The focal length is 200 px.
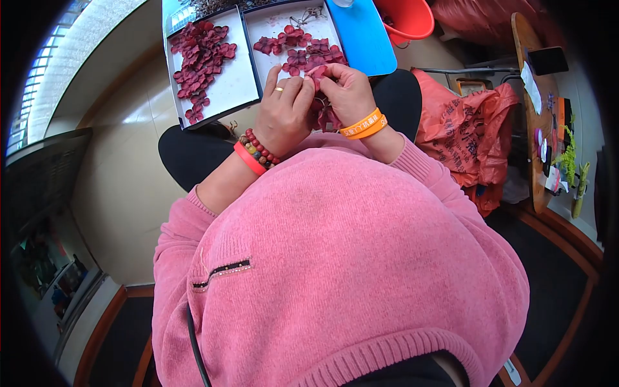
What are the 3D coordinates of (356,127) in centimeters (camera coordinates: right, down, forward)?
(6.0, -8.4, 22.7)

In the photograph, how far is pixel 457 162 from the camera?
23.58 inches

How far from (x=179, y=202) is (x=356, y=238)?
0.252 m

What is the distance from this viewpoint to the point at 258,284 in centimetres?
12.3

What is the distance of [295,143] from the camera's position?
0.267 metres

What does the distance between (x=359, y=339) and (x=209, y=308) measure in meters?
0.104

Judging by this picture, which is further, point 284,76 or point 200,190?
point 284,76

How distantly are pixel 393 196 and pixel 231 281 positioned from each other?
140 millimetres

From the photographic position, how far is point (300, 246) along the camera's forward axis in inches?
5.66

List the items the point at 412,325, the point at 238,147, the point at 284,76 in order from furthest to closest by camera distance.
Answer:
the point at 284,76 → the point at 238,147 → the point at 412,325

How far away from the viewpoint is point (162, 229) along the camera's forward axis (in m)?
0.244

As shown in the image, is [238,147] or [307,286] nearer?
[307,286]

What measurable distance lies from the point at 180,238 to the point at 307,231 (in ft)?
0.674

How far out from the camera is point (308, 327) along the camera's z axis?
0.108 meters

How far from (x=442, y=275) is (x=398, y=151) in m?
0.172

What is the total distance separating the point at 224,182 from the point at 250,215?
0.137 meters

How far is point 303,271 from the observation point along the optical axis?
0.451 ft

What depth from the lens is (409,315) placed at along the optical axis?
0.106m

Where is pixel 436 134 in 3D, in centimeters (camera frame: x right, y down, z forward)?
(44.4, -21.5, 55.4)

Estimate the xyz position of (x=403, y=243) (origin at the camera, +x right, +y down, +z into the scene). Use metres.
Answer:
(0.072, 0.036, 0.134)

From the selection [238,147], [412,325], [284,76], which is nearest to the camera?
[412,325]

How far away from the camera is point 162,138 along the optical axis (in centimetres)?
41.7

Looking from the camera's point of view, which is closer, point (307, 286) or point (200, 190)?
point (307, 286)
